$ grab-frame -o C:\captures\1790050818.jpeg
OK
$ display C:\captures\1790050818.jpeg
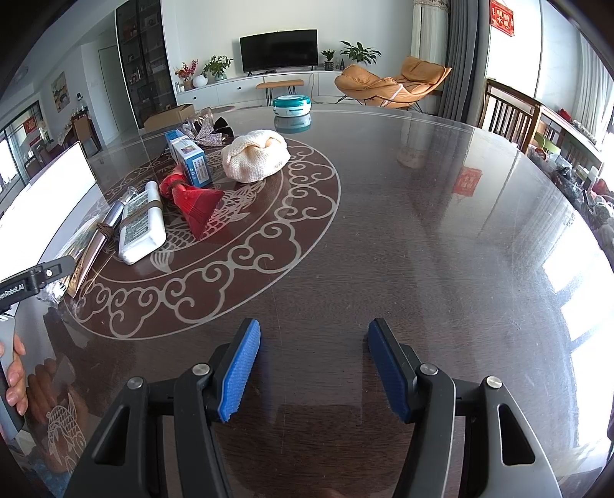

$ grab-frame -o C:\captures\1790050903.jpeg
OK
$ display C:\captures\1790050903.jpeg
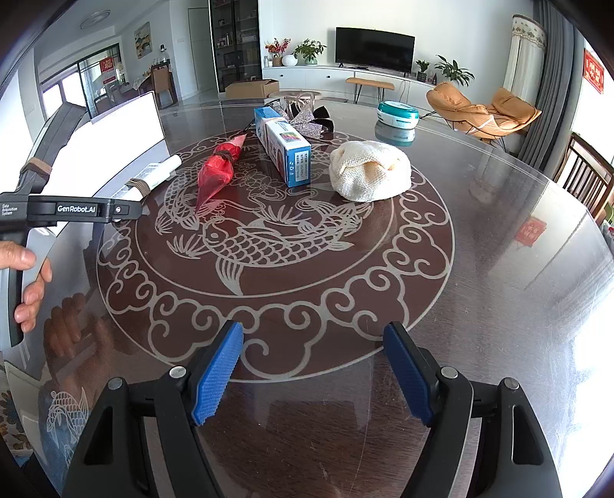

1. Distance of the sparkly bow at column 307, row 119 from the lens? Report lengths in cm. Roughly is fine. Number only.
26
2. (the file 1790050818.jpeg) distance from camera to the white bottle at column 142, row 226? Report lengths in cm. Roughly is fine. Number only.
17
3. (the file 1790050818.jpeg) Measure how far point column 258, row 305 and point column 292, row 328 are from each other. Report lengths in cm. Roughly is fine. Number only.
3
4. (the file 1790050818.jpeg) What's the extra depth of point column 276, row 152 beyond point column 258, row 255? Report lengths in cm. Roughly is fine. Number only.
3
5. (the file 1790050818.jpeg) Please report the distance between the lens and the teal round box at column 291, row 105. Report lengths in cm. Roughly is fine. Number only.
35
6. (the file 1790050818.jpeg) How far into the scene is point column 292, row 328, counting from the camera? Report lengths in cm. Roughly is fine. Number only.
13
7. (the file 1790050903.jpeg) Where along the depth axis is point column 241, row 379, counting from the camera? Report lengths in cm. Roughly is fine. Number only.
11
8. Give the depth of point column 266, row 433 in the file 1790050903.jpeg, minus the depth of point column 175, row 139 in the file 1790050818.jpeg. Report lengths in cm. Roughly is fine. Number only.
-14
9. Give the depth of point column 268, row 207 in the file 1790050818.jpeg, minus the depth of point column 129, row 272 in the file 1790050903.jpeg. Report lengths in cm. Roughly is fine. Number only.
5
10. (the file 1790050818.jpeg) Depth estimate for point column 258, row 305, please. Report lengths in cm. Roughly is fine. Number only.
14
